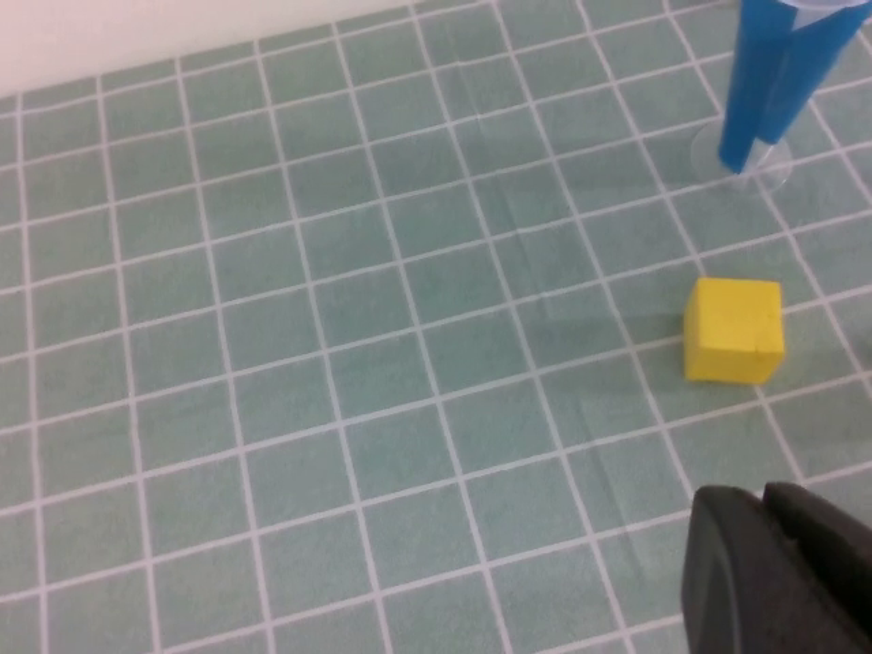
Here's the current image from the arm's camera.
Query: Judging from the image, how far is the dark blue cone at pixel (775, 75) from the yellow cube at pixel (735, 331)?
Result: 11.6 cm.
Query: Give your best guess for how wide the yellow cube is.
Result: 4.5 cm.
